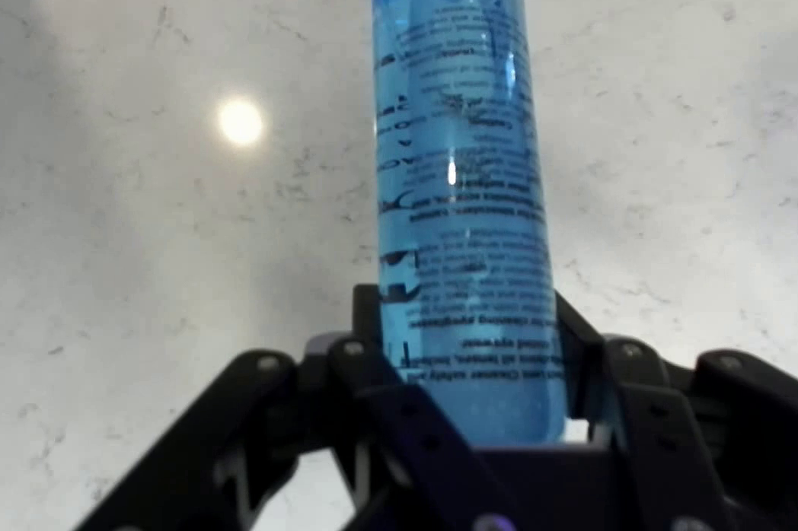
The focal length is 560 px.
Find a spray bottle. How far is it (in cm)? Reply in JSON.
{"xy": [464, 211], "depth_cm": 13.8}
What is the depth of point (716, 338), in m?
0.217
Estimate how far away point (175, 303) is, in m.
0.224
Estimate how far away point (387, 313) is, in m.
0.142
